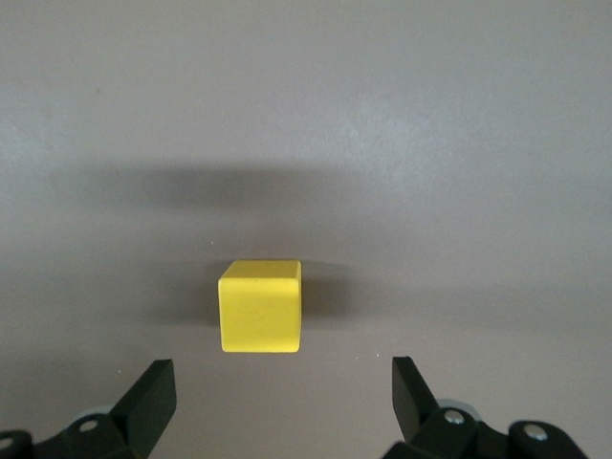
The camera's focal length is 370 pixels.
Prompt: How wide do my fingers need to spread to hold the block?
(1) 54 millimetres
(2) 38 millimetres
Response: 1

